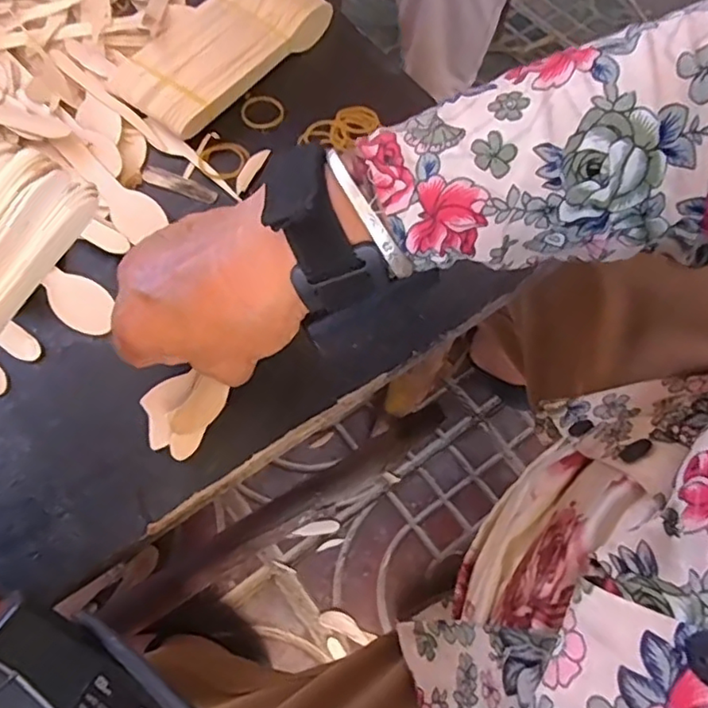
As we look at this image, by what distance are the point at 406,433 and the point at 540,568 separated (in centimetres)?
36.2

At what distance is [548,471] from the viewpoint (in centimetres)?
33.7

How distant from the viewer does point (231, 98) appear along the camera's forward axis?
0.421 meters

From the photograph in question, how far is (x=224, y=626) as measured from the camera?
666 millimetres

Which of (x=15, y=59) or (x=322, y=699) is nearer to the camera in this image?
(x=322, y=699)

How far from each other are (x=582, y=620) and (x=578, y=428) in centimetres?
17.4

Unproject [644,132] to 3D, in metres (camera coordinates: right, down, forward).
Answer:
(0.102, -0.078, 0.212)

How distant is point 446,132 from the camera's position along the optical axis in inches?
8.70

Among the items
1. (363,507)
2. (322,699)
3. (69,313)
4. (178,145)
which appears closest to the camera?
(322,699)

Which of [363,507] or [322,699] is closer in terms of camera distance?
[322,699]

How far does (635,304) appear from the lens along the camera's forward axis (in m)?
0.396

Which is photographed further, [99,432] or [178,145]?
[178,145]

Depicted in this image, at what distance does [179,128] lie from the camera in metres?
0.404

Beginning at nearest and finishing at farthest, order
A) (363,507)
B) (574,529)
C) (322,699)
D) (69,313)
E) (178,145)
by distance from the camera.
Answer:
(574,529) → (322,699) → (69,313) → (178,145) → (363,507)

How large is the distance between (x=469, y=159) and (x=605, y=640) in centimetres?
17.1

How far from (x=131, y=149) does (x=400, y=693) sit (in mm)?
371

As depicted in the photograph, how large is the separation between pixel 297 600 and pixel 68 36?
584 mm

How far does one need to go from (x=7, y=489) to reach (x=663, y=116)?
335 mm

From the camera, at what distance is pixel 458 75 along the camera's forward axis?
72.2 centimetres

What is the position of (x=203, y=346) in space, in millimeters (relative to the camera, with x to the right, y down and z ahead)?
(-64, -3, 258)

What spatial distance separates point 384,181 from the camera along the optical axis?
8.67 inches

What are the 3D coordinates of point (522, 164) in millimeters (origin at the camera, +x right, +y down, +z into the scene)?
(61, -68, 216)

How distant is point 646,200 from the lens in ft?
0.751
